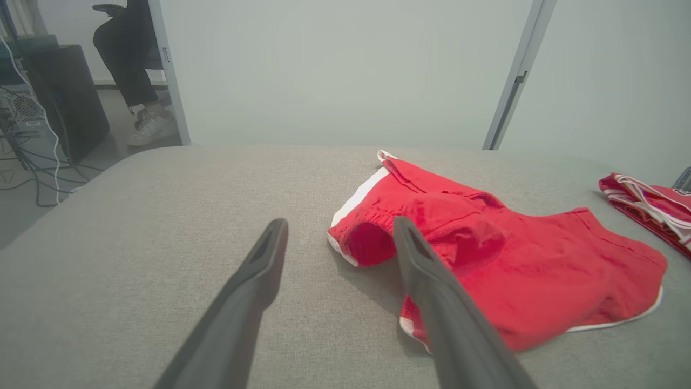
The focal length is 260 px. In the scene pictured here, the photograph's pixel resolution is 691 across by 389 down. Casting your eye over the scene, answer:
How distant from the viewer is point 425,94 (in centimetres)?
79.1

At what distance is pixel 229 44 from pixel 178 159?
16.51 inches

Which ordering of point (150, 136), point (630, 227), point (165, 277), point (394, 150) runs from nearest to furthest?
point (165, 277)
point (630, 227)
point (394, 150)
point (150, 136)

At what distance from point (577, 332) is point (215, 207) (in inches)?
15.67

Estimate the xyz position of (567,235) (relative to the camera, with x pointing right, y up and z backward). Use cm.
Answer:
(26.3, -3.7, -30.3)

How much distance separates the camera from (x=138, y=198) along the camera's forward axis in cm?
34.0

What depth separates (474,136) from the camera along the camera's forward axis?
2.880 ft

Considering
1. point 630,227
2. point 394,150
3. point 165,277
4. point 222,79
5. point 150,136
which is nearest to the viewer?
point 165,277

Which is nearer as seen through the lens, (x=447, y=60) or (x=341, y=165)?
(x=341, y=165)

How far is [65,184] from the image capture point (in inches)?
41.78

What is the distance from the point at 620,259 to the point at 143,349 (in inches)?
18.06

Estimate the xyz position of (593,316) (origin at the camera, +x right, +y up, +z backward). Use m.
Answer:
(0.225, -0.101, -0.228)

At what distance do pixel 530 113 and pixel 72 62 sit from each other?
190.2 cm

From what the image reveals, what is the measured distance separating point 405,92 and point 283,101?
36.0 centimetres

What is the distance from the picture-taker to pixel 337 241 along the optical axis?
0.860 feet

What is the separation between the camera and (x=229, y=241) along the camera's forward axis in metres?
0.28

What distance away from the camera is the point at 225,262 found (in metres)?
0.26

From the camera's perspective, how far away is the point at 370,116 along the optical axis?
816mm

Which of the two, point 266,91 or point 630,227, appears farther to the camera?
point 266,91

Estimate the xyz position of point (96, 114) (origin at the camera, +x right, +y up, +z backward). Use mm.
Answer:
(-1372, 501, -1408)

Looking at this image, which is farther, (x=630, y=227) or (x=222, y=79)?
(x=222, y=79)

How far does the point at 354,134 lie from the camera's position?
0.84 meters

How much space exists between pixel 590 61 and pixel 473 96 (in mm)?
376
